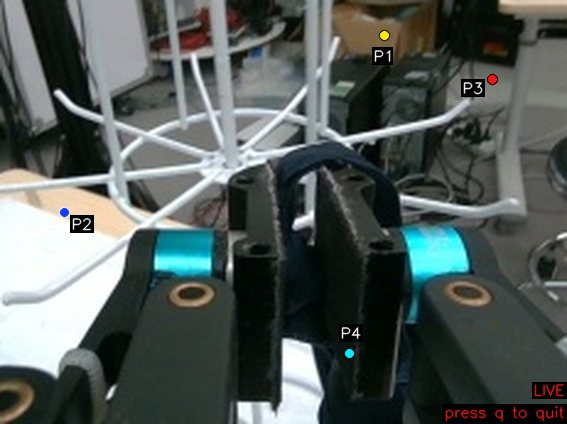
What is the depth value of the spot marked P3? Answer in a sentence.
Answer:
From where the picture was taken, the spot marked P3 is about 249 cm away.
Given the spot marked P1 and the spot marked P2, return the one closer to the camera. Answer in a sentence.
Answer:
Checking the spot marked P1 against the spot marked P2, the one with less depth is the spot marked P2.
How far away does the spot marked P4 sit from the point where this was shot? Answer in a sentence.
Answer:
Relative to the camera, the spot marked P4 sits at a depth of 9 cm.
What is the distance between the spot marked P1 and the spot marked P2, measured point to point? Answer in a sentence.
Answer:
Measured point to point, the spot marked P1 and the spot marked P2 are 193 cm apart.
